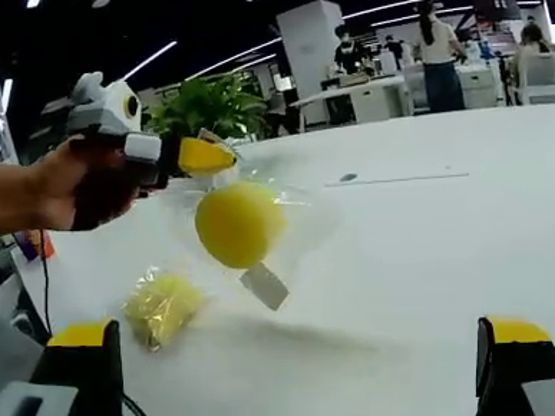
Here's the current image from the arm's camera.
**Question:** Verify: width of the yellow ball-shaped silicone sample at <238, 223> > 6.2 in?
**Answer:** no

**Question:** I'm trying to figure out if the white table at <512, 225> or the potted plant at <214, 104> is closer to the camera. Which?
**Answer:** The white table is closer.

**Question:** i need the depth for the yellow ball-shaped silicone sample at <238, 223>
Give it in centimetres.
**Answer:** Roughly 25.2 cm.

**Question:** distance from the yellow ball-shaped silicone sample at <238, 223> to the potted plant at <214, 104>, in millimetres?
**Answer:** Roughly 652 mm in a straight line.

